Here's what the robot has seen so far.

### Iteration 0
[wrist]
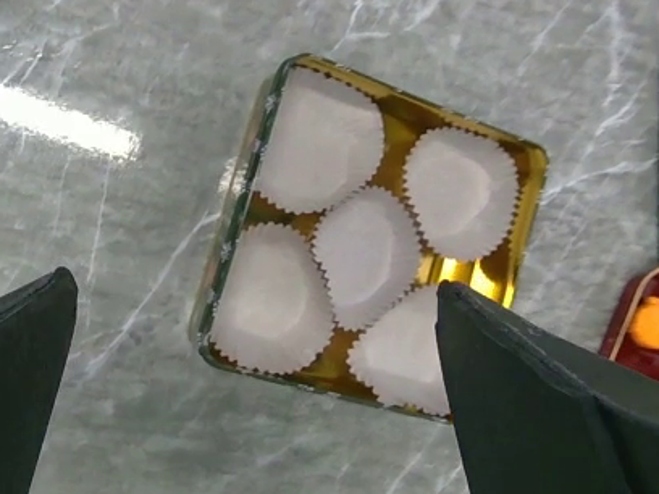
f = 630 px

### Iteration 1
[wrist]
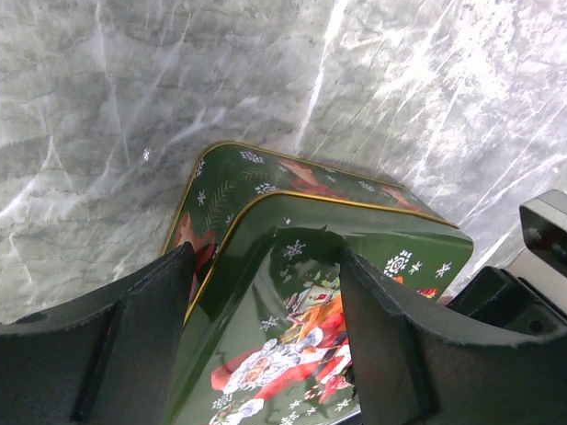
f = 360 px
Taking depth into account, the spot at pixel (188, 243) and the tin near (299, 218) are forty-nine millimetres apart.

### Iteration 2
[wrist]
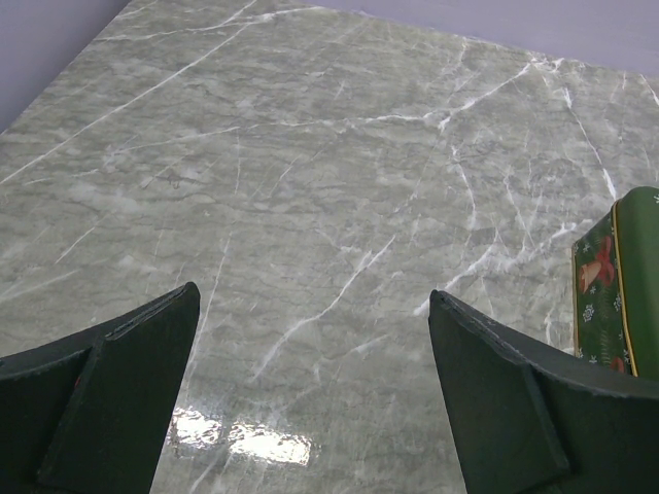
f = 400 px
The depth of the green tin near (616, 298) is two hundred eighteen millimetres.
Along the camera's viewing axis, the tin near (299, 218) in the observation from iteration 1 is one hundred twenty-seven millimetres out.
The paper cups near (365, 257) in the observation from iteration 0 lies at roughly three hundred sixty-five millimetres from the camera.
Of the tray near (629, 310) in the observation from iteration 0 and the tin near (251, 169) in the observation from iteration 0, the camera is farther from the tray.
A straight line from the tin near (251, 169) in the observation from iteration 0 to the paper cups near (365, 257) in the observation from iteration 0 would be eighty-five millimetres long.
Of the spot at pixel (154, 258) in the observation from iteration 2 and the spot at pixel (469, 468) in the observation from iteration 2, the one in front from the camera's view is the spot at pixel (469, 468) in the observation from iteration 2.
